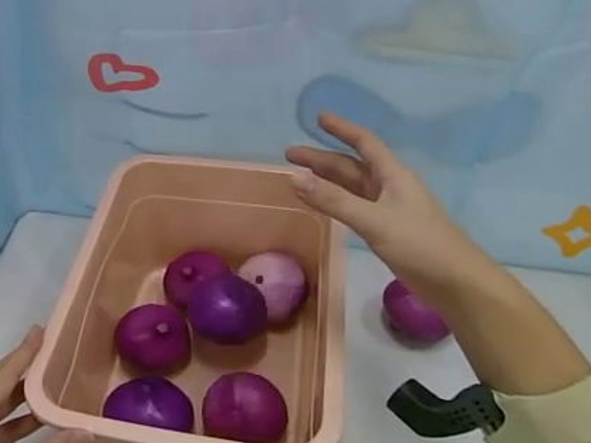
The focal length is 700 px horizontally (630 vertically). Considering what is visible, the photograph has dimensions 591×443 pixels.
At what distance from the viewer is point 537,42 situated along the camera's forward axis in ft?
1.960

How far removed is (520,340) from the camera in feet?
1.496

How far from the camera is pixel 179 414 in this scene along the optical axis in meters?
0.648

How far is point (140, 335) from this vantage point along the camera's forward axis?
0.684 meters

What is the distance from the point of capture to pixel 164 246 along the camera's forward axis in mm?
797

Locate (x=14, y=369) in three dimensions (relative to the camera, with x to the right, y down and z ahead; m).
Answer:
(-0.206, 0.123, 0.505)

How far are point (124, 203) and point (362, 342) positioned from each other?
29.9 centimetres

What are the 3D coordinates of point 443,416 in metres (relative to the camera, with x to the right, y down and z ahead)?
(0.085, 0.129, 0.472)

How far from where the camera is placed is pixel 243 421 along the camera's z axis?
618 millimetres

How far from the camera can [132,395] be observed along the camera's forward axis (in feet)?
2.109

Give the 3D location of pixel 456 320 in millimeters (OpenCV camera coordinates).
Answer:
(96, 66, 474)

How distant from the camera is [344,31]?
0.590m

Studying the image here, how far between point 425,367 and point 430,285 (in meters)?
0.324

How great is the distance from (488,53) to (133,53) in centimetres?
30.9

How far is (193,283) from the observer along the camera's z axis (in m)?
0.747
